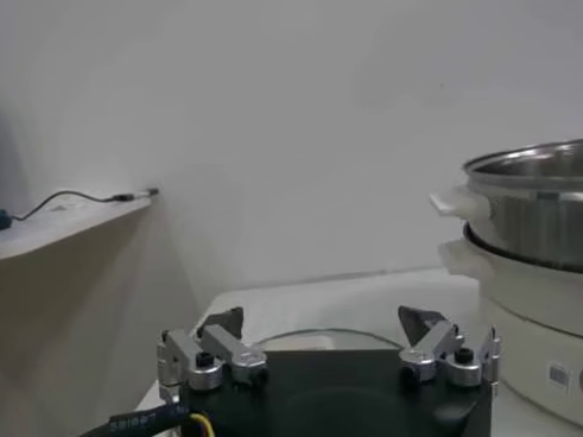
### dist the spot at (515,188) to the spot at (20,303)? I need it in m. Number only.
0.953

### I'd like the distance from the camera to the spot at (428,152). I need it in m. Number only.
0.679

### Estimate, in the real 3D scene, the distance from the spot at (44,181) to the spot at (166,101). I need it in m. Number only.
0.302

